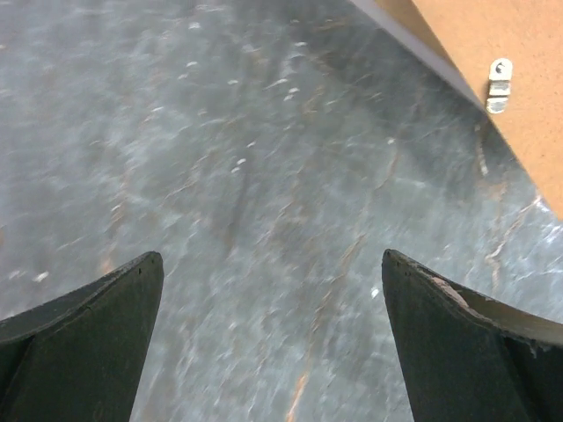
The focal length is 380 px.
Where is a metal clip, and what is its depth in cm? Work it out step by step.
Pixel: (500, 69)
Opposite edges: (496, 112), (502, 58)
Size in pixels = sqrt((502 - 496)^2 + (112 - 58)^2) = 54 px
Actual size: about 2.3 cm
Depth = focal length * actual size / size in pixels = 380 * 2.3 / 54 = 16.2 cm
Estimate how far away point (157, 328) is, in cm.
29.0
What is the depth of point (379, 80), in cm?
25.4
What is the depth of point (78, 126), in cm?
28.3
